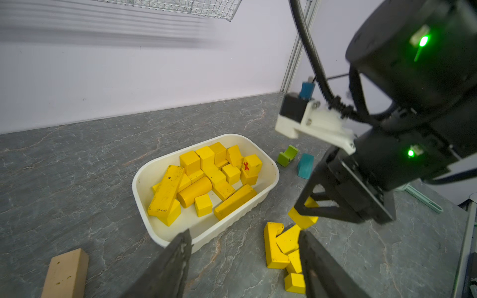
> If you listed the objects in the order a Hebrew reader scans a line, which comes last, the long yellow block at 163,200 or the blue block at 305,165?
The long yellow block.
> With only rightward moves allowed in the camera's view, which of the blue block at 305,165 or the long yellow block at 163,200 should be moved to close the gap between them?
The long yellow block.
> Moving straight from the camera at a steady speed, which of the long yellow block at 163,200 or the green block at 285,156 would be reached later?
The green block.
